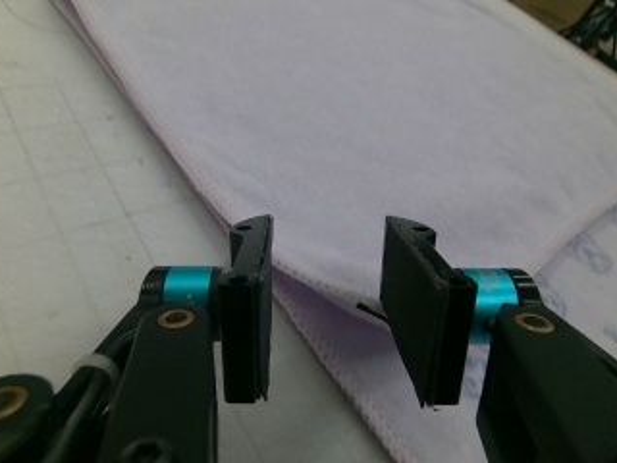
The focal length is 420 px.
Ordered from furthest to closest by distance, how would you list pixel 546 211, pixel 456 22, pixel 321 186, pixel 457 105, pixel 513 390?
pixel 456 22, pixel 457 105, pixel 546 211, pixel 321 186, pixel 513 390

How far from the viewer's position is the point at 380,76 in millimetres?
250

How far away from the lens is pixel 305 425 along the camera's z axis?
0.109m

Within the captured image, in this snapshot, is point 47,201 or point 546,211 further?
point 546,211

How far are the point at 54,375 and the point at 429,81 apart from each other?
251 millimetres

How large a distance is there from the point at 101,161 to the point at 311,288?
0.087m

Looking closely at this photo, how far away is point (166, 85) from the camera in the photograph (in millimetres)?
180

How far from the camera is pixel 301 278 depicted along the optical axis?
0.382 ft

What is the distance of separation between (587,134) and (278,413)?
0.293 meters

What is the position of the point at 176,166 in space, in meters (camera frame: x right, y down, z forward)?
(-0.049, -0.024, 0.151)

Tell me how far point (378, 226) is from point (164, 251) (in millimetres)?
82

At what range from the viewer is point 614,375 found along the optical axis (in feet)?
0.211

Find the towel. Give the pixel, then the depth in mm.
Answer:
(380, 107), 226 mm

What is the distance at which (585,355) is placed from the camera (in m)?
0.064

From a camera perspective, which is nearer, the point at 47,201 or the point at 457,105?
the point at 47,201

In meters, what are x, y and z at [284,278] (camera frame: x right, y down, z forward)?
(-0.007, 0.014, 0.121)

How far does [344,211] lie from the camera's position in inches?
6.50

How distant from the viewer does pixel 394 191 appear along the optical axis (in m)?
0.183
